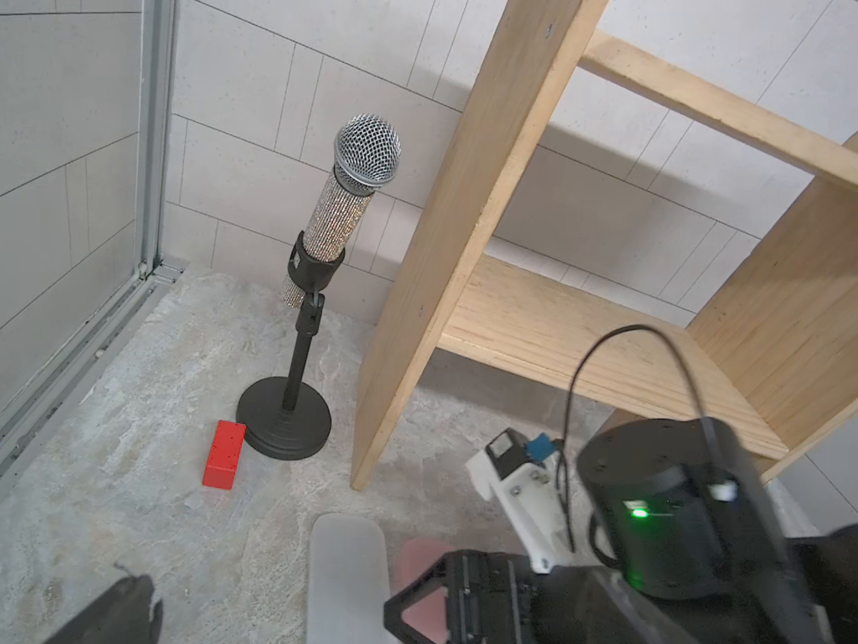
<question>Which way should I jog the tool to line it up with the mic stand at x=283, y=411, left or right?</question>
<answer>Left.</answer>
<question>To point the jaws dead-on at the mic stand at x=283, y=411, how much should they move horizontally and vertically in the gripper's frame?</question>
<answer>Left by 9.8 centimeters, down by 21.7 centimeters.</answer>
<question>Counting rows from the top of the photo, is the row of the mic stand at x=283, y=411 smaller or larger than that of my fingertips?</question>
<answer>Smaller.</answer>
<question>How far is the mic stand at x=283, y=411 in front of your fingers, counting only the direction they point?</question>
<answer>Around 35.5 centimeters.</answer>
